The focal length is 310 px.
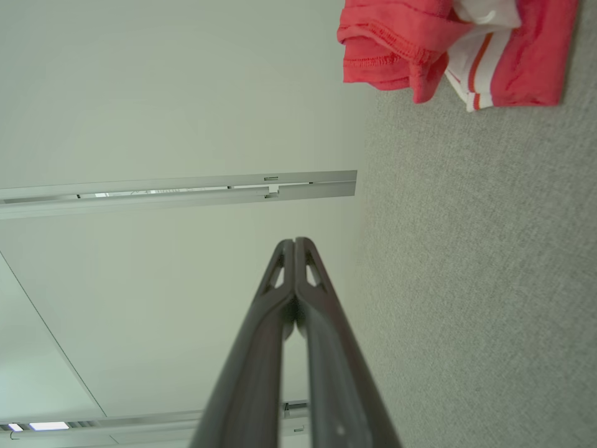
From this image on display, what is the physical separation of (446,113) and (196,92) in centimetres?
58.9

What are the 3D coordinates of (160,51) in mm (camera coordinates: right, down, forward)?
(-282, -351, 605)

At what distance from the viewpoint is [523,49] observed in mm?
135

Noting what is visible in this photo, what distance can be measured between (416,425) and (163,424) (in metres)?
1.380

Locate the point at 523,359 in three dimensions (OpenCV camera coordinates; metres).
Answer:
(0.116, 0.070, 0.160)

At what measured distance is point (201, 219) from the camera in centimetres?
81.2

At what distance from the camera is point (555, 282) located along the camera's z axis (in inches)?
5.53

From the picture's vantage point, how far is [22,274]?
33.85 inches

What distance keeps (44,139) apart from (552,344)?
912 millimetres

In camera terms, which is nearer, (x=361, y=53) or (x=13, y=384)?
(x=361, y=53)

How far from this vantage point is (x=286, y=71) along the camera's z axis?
0.650 m

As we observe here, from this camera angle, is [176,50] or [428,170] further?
[176,50]

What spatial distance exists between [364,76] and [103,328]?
1148 millimetres

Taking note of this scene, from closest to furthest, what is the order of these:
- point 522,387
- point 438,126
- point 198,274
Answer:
point 522,387
point 438,126
point 198,274

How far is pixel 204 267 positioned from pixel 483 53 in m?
0.861

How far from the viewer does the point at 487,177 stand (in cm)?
17.5

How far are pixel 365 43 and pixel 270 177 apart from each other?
1.902 ft

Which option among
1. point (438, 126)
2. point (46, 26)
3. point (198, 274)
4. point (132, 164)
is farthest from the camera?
point (198, 274)

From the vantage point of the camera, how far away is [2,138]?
0.658 meters

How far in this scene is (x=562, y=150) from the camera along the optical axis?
0.431 feet

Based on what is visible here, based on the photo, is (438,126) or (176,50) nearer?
(438,126)

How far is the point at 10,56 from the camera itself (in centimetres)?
57.4

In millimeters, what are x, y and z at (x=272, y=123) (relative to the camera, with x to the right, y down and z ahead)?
(-59, -233, 707)
